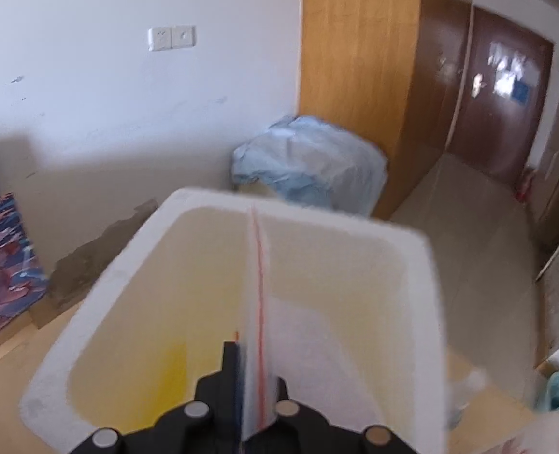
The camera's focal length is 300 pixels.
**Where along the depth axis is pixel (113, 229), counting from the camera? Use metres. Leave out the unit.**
0.979

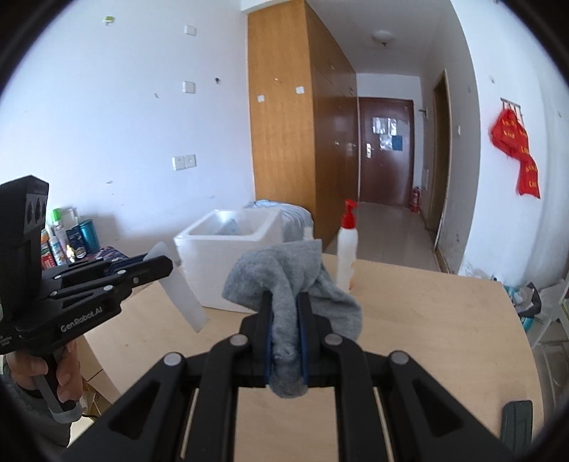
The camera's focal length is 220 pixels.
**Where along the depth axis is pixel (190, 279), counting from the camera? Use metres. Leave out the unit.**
0.403

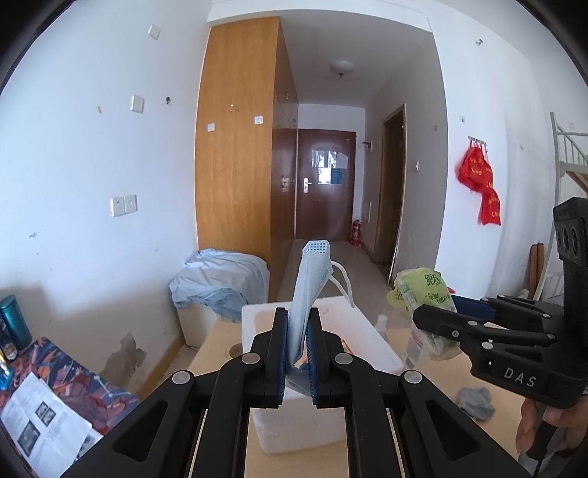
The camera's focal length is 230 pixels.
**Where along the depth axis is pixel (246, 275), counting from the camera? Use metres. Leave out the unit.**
1.396

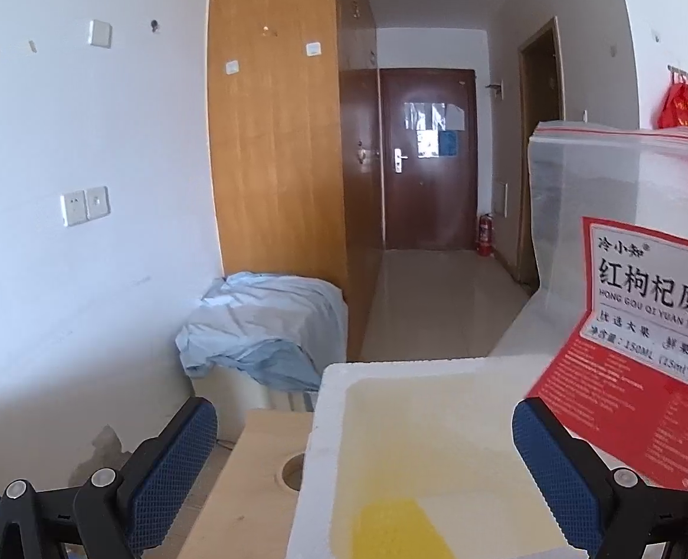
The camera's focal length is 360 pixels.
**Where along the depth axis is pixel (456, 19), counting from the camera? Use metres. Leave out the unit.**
2.867

